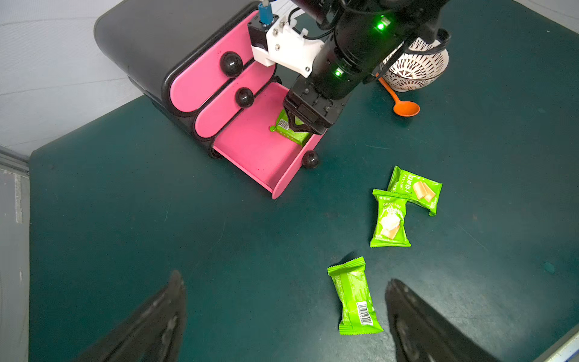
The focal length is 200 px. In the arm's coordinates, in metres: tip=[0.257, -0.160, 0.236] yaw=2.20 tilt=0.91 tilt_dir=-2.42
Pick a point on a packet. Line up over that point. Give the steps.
Packet: pixel (359, 322)
Spot straight below the gripper: (306, 281)
Offset right in the picture ≈ 0.065 m
Offset up in the picture ≈ -0.043 m
Picture right, in the arm's axes = (cos(yaw), sin(yaw)) = (cos(2.20), sin(2.20)) = (-0.589, 0.808)
Picture up, in the arm's axes = (-sin(yaw), cos(yaw)) = (-0.808, -0.589)
Move = offset right × picture right + offset up × picture up = 0.065 × (-0.589, 0.808) + (-0.043) × (-0.808, -0.589) = (-0.004, 0.078) m
New position = tip + move = (0.257, -0.160) + (-0.004, 0.078) = (0.253, -0.082) m
Distance to move = √((-0.004)² + 0.078²) = 0.078 m
Already lined up (within 0.02 m)? 0.078 ≥ 0.02, so no
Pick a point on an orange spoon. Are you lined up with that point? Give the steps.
Orange spoon: pixel (407, 108)
Spot straight below the gripper: (306, 281)
Offset right in the picture ≈ 0.201 m
Offset up in the picture ≈ 0.271 m
Picture right, in the arm's axes = (cos(yaw), sin(yaw)) = (cos(2.20), sin(2.20)) = (-0.589, 0.808)
Picture up, in the arm's axes = (-sin(yaw), cos(yaw)) = (-0.808, -0.589)
Move = offset right × picture right + offset up × picture up = 0.201 × (-0.589, 0.808) + 0.271 × (-0.808, -0.589) = (-0.337, 0.003) m
New position = tip + move = (0.257, -0.160) + (-0.337, 0.003) = (-0.080, -0.157) m
Distance to move = √((-0.337)² + 0.003²) = 0.337 m
Lined up (within 0.02 m)? 0.337 ≥ 0.02, so no
